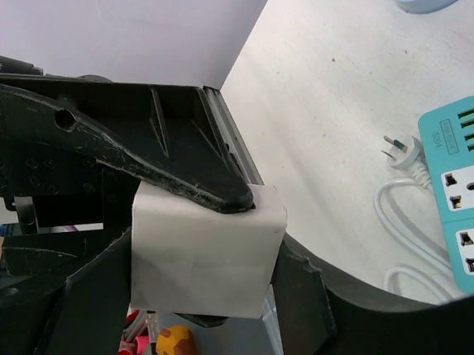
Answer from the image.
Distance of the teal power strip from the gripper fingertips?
0.246 meters
